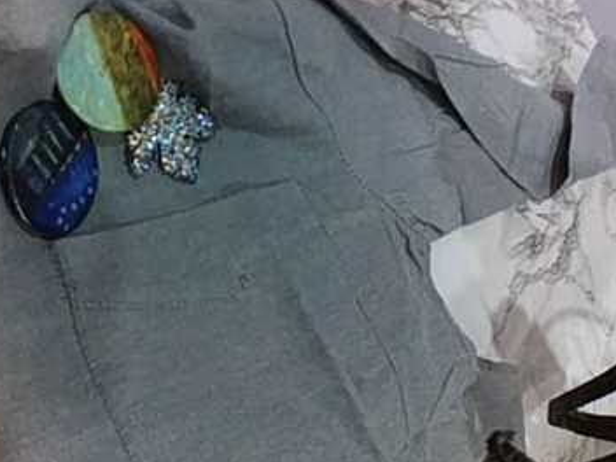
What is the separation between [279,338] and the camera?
216 millimetres

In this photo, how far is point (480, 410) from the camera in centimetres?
27.3

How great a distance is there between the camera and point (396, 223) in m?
0.282

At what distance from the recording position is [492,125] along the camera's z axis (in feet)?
1.197

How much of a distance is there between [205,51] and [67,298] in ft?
0.332

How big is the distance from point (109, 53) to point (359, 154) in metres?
0.134

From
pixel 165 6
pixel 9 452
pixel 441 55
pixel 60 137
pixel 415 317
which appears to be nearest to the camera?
pixel 9 452

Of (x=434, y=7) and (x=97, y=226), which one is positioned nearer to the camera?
(x=97, y=226)

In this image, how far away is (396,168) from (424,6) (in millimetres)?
133

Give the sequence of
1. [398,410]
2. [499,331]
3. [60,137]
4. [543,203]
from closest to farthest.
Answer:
[60,137] < [398,410] < [499,331] < [543,203]

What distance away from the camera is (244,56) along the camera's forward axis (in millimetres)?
223

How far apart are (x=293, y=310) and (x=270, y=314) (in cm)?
1.0

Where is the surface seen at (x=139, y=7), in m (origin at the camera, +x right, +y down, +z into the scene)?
(-0.060, -0.080, 0.197)

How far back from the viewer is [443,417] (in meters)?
0.250

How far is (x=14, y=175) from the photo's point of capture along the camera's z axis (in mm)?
163

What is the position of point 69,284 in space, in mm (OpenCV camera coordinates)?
(-75, 18, 179)

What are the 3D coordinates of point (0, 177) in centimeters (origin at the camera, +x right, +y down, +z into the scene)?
(-9.1, -1.5, 16.1)

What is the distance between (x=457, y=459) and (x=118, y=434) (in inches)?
5.99

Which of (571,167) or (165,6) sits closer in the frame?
(165,6)

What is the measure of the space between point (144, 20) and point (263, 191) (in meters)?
0.083

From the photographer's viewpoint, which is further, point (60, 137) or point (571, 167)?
point (571, 167)

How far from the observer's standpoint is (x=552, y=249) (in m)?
0.380

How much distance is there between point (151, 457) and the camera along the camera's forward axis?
6.88 inches
